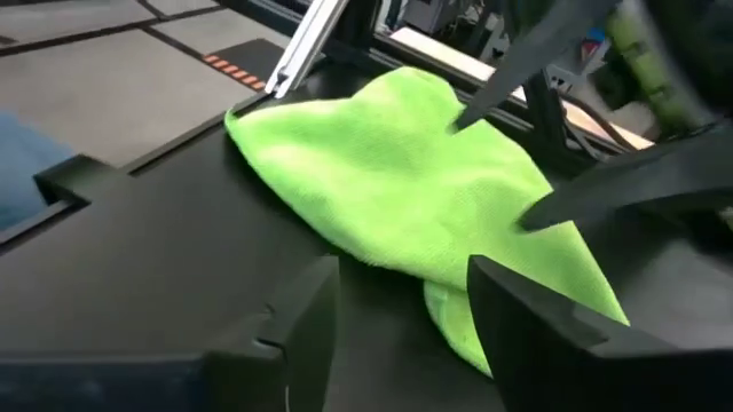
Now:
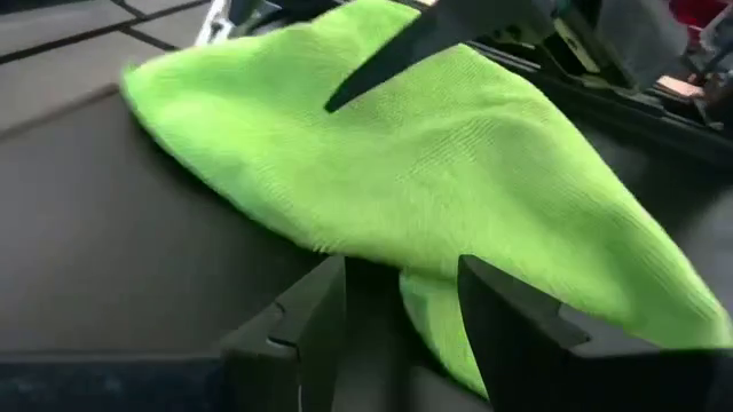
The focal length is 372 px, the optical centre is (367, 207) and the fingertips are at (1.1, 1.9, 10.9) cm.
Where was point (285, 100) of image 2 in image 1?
[349, 153]
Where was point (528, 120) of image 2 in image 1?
[519, 180]
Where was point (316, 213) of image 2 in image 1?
[372, 239]
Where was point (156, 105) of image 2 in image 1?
[255, 149]
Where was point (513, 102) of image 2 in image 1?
[509, 164]
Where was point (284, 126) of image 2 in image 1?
[347, 175]
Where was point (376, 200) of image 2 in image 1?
[410, 235]
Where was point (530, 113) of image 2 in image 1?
[521, 174]
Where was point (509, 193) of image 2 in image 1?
[502, 235]
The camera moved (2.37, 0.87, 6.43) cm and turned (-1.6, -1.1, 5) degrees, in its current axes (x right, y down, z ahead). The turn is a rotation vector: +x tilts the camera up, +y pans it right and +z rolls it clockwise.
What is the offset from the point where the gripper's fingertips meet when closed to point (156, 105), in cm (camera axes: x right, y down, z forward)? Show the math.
Same point in image 1: (255, 149)
Lens distortion: small
Without the rotation = (255, 149) rotated by (1.6, 1.1, -5) degrees = (257, 148)
Parallax in x = 257 - 156 = 101 px
Pixels from centre = 257 - 367 = -110 px
Depth = (focal length × move right - pixels from centre × move ahead) / parallax = (372 × 2.37 - (-110) × 6.43) / 101 = (881.64 - (-707.3)) / 101 = 1588.94 / 101 = 15.7 cm
Right of the camera = (x - centre x) × depth / focal length = (156 - 367) × 15.7 / 372 = -8.9 cm
Down from the camera = (y - centre y) × depth / focal length = (105 - 207) × 15.7 / 372 = -4.3 cm
From the fingertips = (right, down, depth) - fingertips = (-8.9, -4.3, 15.7) - (1.1, 1.9, 10.9) = (-10.0, -6.2, 4.8) cm
Would the fingertips close on that exact spot? no
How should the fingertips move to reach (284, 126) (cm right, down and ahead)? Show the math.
Same point in image 1: (347, 175)
Lens distortion: small
Without the rotation = (347, 175) rotated by (1.6, 1.1, -5) degrees = (351, 166)
Parallax in x = 351 - 284 = 67 px
Pixels from centre = 351 - 367 = -16 px
Depth = (focal length × move right - pixels from centre × move ahead) / parallax = (372 × 2.37 - (-16) × 6.43) / 67 = (881.64 - (-102.88)) / 67 = 984.52 / 67 = 14.7 cm
Right of the camera = (x - centre x) × depth / focal length = (284 - 367) × 14.7 / 372 = -3.3 cm
Down from the camera = (y - centre y) × depth / focal length = (126 - 207) × 14.7 / 372 = -3.2 cm
From the fingertips = (right, down, depth) - fingertips = (-3.3, -3.2, 14.7) - (1.1, 1.9, 10.9) = (-4.4, -5.1, 3.8) cm
Would the fingertips close on that exact spot? no
